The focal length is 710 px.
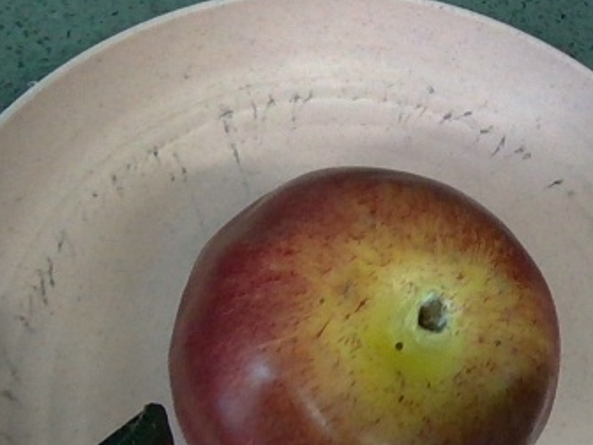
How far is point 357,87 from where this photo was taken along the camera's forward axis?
0.726 ft

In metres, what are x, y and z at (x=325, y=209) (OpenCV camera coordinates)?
(0.005, -0.002, 0.127)

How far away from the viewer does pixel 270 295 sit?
120 millimetres

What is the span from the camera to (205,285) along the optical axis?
132 mm

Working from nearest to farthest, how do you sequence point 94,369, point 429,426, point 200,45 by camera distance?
point 429,426
point 94,369
point 200,45

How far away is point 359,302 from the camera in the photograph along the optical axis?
0.12m

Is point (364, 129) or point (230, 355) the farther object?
point (364, 129)

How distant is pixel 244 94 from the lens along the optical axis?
215mm

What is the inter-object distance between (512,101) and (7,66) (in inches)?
5.97

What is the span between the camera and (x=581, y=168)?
0.21 metres

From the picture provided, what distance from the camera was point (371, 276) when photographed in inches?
4.69

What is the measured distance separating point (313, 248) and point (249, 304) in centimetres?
1.4

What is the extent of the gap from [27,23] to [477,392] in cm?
18.4

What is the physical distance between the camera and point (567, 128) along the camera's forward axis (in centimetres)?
21.5

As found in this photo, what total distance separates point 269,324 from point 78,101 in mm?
106

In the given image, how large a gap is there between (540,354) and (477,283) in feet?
0.06

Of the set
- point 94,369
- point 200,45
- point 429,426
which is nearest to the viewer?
point 429,426

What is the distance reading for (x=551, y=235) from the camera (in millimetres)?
209

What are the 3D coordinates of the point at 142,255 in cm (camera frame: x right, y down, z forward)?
(-4.1, 0.9, 19.4)

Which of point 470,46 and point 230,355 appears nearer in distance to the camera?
point 230,355

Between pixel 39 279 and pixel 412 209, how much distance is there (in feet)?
0.34

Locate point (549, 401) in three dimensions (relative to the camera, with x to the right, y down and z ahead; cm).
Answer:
(4.7, 3.3, 12.4)

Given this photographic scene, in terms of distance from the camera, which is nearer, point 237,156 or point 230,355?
point 230,355
